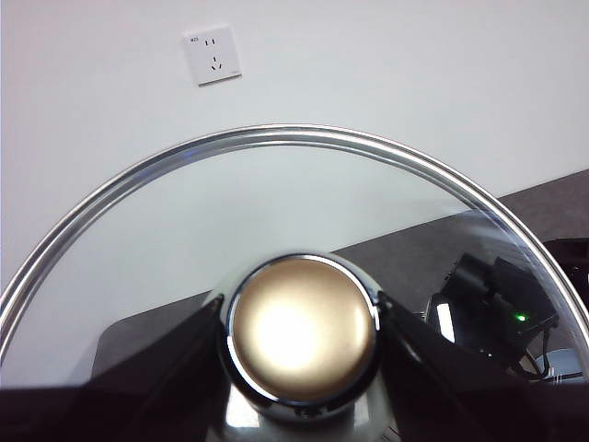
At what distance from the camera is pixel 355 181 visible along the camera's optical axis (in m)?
0.89

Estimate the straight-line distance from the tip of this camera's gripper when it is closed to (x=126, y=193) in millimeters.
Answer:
96

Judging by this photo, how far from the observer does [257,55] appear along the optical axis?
31.28 inches

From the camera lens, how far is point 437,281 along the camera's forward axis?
892 millimetres

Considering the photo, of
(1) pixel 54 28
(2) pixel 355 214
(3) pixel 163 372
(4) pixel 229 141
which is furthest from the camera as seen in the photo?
(2) pixel 355 214

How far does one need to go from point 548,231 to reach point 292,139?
0.97m

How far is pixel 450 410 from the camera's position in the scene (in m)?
0.08

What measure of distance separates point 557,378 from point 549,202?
2.185 ft

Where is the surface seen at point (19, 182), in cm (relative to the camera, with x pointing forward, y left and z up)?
(77.9, 52.2, 7.2)

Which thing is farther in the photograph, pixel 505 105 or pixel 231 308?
pixel 505 105

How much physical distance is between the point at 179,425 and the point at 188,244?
787mm

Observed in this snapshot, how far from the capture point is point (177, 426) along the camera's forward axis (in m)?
0.09

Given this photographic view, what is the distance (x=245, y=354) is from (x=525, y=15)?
42.17 inches

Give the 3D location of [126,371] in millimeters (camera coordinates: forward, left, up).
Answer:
(84, 35, -30)

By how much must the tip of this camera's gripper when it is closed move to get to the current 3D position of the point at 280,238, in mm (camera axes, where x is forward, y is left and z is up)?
(767, 46, -9)

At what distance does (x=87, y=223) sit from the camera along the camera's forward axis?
6.73 inches

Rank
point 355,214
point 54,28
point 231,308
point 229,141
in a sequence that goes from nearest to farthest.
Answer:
point 231,308 < point 229,141 < point 54,28 < point 355,214

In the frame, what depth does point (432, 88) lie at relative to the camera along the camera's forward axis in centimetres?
93.2

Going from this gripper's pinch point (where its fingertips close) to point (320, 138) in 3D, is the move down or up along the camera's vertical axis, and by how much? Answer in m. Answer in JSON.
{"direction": "up", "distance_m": 0.068}

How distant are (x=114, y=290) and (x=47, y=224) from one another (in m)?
0.18

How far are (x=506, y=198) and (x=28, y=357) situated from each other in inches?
46.72

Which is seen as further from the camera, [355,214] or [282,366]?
[355,214]

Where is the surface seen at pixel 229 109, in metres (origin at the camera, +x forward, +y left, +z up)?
(0.827, 0.142, 0.222)

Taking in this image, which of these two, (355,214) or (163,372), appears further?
(355,214)

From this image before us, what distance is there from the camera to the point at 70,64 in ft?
2.35

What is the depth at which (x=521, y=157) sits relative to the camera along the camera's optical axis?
109.7 centimetres

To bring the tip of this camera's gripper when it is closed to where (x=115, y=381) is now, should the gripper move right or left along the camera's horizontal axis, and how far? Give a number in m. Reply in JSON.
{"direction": "left", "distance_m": 0.035}
